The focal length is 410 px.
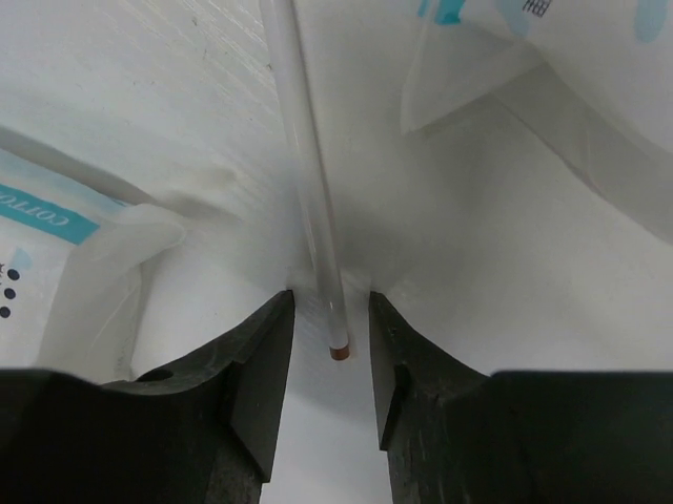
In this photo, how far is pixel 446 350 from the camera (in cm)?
15.7

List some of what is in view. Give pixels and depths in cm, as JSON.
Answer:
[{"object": "thin pencil", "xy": [305, 159], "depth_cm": 12.2}]

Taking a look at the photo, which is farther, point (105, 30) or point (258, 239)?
point (258, 239)

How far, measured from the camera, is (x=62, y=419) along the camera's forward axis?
1.38 inches

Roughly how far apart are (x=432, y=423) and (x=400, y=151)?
87mm

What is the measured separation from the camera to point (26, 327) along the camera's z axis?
104 millimetres

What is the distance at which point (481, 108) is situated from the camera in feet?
0.371

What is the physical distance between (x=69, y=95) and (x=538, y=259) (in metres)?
0.151

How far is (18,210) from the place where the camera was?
10.2 cm

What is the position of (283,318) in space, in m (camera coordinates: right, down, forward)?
(-0.019, 0.021, 0.125)

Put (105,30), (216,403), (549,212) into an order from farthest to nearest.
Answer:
(549,212), (105,30), (216,403)

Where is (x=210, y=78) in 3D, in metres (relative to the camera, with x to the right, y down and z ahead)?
(-0.037, -0.047, 0.112)

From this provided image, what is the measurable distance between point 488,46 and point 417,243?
0.214ft

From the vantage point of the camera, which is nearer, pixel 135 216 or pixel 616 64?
pixel 616 64

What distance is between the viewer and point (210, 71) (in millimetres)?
111

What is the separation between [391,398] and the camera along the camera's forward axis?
7.9 centimetres

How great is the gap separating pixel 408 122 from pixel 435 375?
7.0cm

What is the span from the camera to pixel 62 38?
10.8 cm
